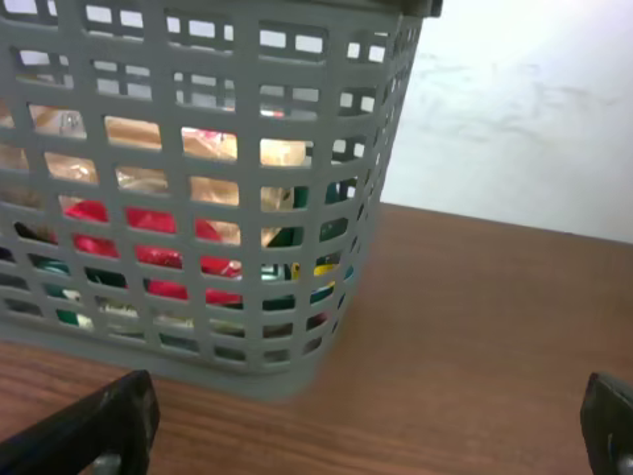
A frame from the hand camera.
1. How far forward is the basket at (158, 252), measured from the fingertips along where the gripper points, in centimetres? Reply in plain English.
About 13.9 cm.
2. Does reaching the basket at (158, 252) mean moving the hand left or right? Reply in plain English.
Going by the photo, left.
